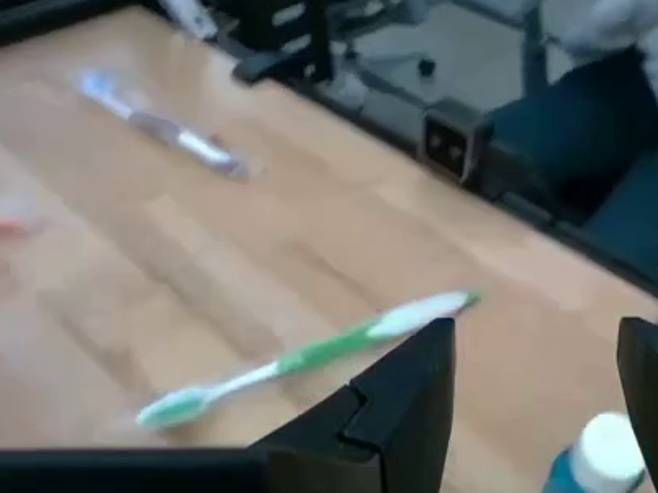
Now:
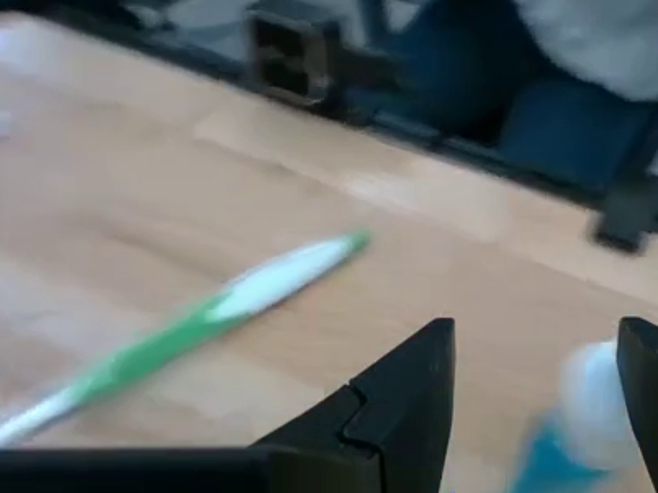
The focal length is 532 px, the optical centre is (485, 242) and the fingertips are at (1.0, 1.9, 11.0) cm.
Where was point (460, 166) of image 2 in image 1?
[563, 246]
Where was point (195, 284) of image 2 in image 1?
[361, 309]
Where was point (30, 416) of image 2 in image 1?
[254, 375]
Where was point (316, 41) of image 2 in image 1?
[472, 140]
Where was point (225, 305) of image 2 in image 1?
[377, 327]
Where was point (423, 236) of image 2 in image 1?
[522, 300]
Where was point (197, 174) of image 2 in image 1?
[373, 225]
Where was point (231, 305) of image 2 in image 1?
[381, 328]
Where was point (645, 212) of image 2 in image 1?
out of view
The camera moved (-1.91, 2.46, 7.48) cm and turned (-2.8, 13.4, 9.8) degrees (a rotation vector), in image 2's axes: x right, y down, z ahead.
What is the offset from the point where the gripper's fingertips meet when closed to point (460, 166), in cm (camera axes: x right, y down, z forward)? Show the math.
Match in image 1: (563, 246)
Lens distortion: small
Corrected for the turn = (563, 246) rotated by (2.8, -13.4, -9.8) degrees = (436, 217)
Shift in y = 217 − 166 = 51 px
Pixels from centre = 217 − 242 = -25 px
Depth = (focal length × move down − pixels from centre × move ahead) ÷ shift = (532 × 2.46 − (-25) × 7.48) ÷ 51 = (1308.72 − (-187)) ÷ 51 = 1495.72 ÷ 51 = 29.3 cm
Right of the camera = (x − centre x) × depth ÷ focal length = (460 − 485) × 29.3 ÷ 532 = -1.4 cm
Down from the camera = (y − centre y) × depth ÷ focal length = (166 − 242) × 29.3 ÷ 532 = -4.2 cm
From the fingertips = (right, down, depth) − fingertips = (-1.4, -4.2, 29.3) − (1.0, 1.9, 11.0) = (-2.4, -6.1, 18.3) cm
Between the fingers? no
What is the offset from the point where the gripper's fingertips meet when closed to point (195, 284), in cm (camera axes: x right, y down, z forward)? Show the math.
Match in image 1: (361, 309)
Lens distortion: small
Corrected for the turn = (361, 309) rotated by (2.8, -13.4, -9.8) degrees = (234, 320)
Shift in x = 234 − 195 = 39 px
Pixels from centre = 234 − 485 = -251 px
Depth = (focal length × move right − pixels from centre × move ahead) ÷ shift = (532 × (-1.91) − (-251) × 7.48) ÷ 39 = (-1016.12 − (-1877.48)) ÷ 39 = 861.36 ÷ 39 = 22.1 cm
Right of the camera ≈ -12.2 cm
Down from the camera ≈ 1.7 cm
From the fingertips = (right, down, depth) − fingertips = (-12.2, 1.7, 22.1) − (1.0, 1.9, 11.0) = (-13.2, -0.2, 11.1) cm
Between the fingers? no
